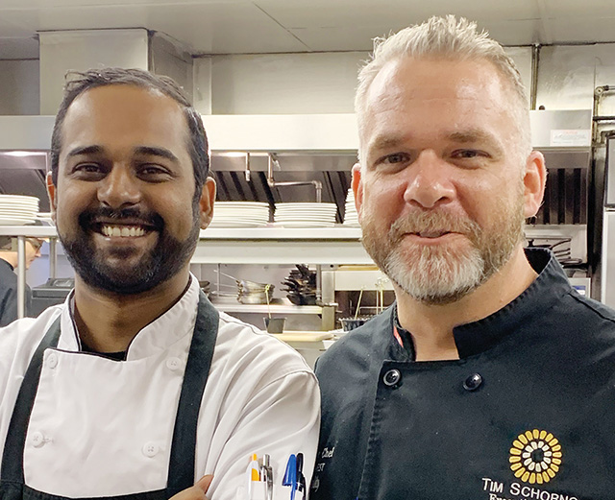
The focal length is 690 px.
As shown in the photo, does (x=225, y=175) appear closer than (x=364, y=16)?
No

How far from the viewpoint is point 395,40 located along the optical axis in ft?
4.58

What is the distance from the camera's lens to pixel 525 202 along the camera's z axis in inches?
52.9

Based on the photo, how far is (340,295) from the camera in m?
4.09

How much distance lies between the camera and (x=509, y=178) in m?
1.29

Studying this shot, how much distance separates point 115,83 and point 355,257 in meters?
2.05

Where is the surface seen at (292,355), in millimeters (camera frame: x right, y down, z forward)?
(-31, 219, 1436)

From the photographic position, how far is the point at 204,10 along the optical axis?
399 cm

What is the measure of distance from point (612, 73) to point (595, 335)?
12.9 ft

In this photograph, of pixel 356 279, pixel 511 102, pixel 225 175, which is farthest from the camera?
pixel 225 175

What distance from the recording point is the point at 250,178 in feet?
16.0

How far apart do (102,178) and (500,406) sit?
89 cm

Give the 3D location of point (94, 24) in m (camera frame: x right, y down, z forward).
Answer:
(-1.35, -1.43, 4.38)

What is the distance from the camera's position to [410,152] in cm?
129

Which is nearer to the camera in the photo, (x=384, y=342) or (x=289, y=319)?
(x=384, y=342)

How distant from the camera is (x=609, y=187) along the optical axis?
385 cm

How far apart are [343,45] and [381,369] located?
3.77 m

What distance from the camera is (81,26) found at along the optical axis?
14.5ft

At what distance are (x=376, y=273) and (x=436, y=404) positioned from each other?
8.84 feet

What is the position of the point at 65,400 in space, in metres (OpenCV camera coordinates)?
(-0.49, 0.30, 1.39)

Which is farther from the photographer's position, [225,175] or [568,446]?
[225,175]

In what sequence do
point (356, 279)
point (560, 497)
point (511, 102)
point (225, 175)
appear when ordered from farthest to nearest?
1. point (225, 175)
2. point (356, 279)
3. point (511, 102)
4. point (560, 497)

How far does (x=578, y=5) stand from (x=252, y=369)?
10.9 feet
